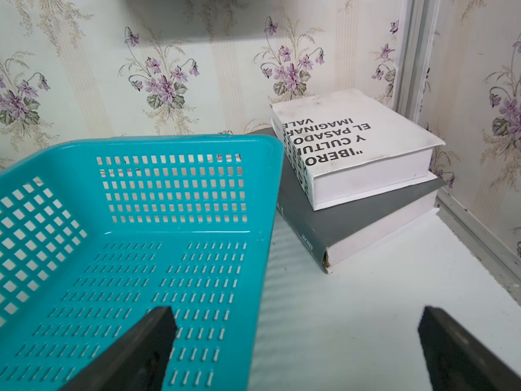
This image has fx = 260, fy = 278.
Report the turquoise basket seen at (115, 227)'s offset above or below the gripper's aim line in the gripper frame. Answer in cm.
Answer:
10.9 cm down.
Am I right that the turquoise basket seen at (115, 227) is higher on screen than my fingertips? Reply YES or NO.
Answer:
YES.
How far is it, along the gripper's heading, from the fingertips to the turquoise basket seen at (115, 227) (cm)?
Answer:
Approx. 19.0 cm.
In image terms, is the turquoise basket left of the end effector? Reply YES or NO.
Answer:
YES
